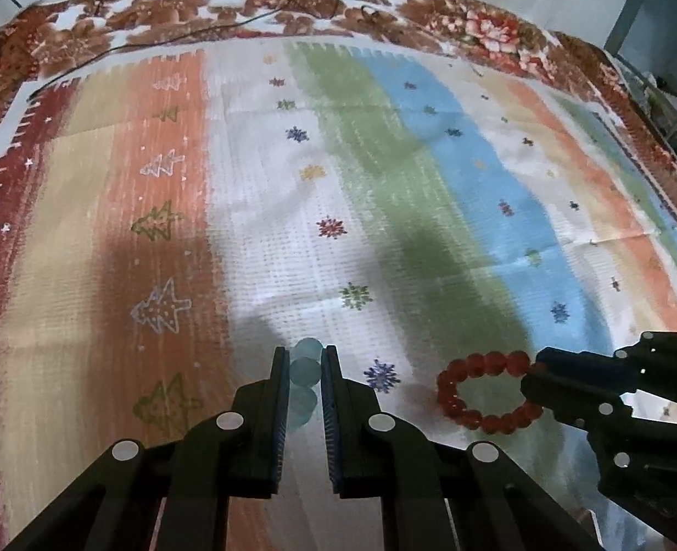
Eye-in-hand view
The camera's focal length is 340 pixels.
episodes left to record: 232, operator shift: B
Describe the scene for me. A striped cloth with small tree and snowflake motifs covers the surface, with a brown floral fabric behind it. The near black gripper has pale blue-green beads between its jaws. Another black gripper on the right is at a loop of red beads.
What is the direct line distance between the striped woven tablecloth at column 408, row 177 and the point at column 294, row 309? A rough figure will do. 175 millimetres
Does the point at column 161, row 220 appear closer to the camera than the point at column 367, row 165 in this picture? yes
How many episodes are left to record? 232 episodes.
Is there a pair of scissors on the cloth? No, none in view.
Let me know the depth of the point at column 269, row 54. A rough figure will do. 391 millimetres
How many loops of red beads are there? One.
